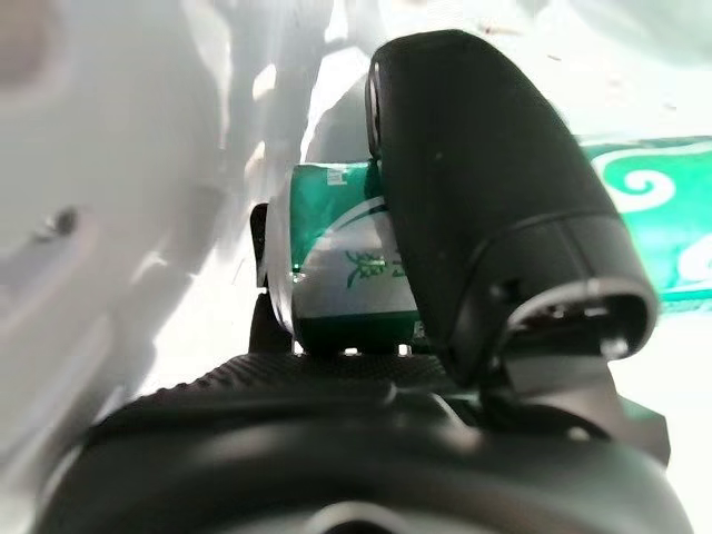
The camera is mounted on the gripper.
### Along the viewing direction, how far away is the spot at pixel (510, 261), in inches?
1.8 in

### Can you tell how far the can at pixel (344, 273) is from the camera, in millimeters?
78 mm

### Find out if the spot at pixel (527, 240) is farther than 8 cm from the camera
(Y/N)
N

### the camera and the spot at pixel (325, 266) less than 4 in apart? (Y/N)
Y

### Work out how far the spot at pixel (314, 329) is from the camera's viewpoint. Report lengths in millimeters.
80 mm

